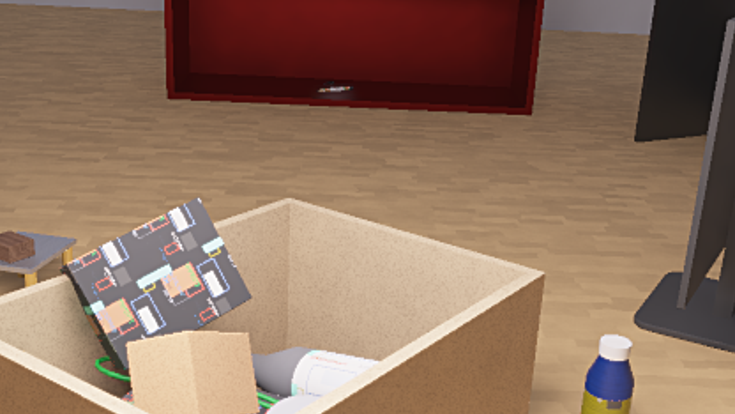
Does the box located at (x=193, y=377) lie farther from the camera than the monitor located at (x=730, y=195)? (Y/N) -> N
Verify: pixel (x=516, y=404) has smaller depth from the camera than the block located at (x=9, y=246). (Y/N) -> Y
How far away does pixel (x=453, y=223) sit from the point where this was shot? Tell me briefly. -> The camera is 64.4in from pixel (x=453, y=223).
